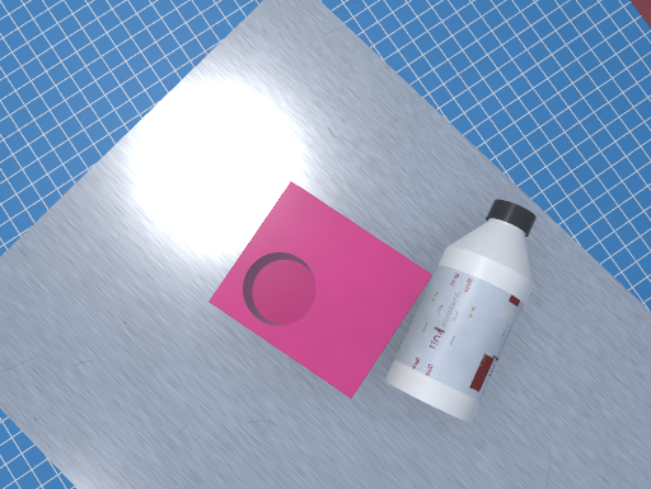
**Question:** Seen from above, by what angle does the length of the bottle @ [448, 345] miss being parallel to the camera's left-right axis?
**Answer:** approx. 64°

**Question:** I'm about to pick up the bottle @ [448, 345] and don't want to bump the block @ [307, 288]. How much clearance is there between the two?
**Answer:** approx. 0.2 inches

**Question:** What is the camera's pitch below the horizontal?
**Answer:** approx. 84°

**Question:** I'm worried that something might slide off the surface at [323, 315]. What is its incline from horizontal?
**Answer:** approx. 0°

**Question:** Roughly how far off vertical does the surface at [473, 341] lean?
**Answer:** approx. 80°

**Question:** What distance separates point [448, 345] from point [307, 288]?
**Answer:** approx. 4.3 inches

